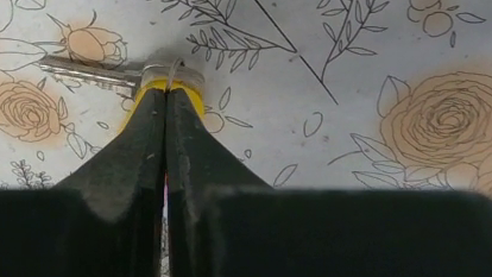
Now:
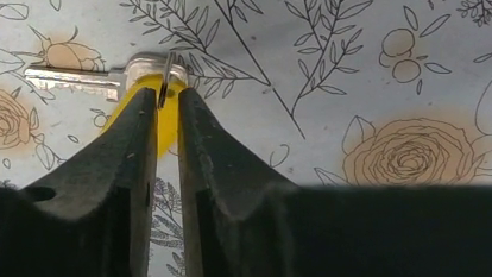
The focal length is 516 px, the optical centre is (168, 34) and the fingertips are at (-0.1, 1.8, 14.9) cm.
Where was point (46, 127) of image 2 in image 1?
[76, 116]
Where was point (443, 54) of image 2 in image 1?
[475, 2]
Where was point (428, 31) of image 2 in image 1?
out of view
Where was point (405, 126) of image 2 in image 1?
[442, 82]
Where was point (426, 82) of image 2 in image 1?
[459, 34]
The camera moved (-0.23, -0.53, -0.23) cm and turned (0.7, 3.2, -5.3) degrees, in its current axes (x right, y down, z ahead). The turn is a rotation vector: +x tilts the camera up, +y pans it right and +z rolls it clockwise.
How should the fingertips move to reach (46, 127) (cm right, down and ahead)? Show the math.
Match in image 1: (76, 116)
Lens distortion: small
Corrected for the turn = (76, 116) rotated by (-0.7, -3.2, 5.3) degrees = (38, 113)
Disparity in y = 113 - 127 = -14 px
Pixels from centre = 113 - 34 = 79 px
Depth = (focal length · move down - pixels from centre · move ahead) / disparity = (516 · (-0.53) - 79 · (-0.23)) / (-14) = (-273.48 - (-18.17)) / (-14) = -255.31 / (-14) = 18.2 cm
Right of the camera = (x - centre x) · depth / focal length = (46 - 168) · 18.2 / 516 = -4.3 cm
Down from the camera = (y - centre y) · depth / focal length = (127 - 34) · 18.2 / 516 = 3.3 cm
From the fingertips = (right, down, depth) - fingertips = (-4.3, 3.3, 18.2) - (-0.1, 1.8, 14.9) = (-4.2, 1.5, 3.3) cm
Between the fingers? no
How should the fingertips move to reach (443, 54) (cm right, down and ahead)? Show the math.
Match in image 1: (475, 2)
Lens distortion: small
Corrected for the turn = (475, 2) rotated by (-0.7, -3.2, 5.3) degrees = (438, 35)
Disparity in y = 35 - 54 = -19 px
Pixels from centre = 35 - 34 = 1 px
Depth = (focal length · move down - pixels from centre · move ahead) / disparity = (516 · (-0.53) - 1 · (-0.23)) / (-19) = (-273.48 - (-0.23)) / (-19) = -273.25 / (-19) = 14.4 cm
Right of the camera = (x - centre x) · depth / focal length = (443 - 168) · 14.4 / 516 = 7.7 cm
Down from the camera = (y - centre y) · depth / focal length = (54 - 34) · 14.4 / 516 = 0.6 cm
From the fingertips = (right, down, depth) - fingertips = (7.7, 0.6, 14.4) - (-0.1, 1.8, 14.9) = (7.8, -1.2, -0.5) cm
Between the fingers? no
